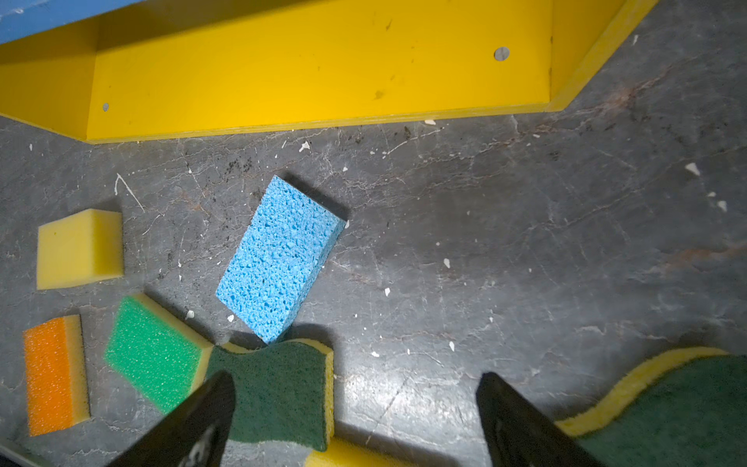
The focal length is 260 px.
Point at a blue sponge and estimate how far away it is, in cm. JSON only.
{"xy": [294, 230], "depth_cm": 22.6}
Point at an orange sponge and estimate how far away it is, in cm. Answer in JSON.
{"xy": [53, 341], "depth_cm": 30.5}
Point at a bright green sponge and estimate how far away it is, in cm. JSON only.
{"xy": [156, 351], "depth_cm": 25.4}
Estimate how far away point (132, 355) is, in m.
0.263
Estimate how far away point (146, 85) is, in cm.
29.5
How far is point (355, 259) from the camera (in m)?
0.221
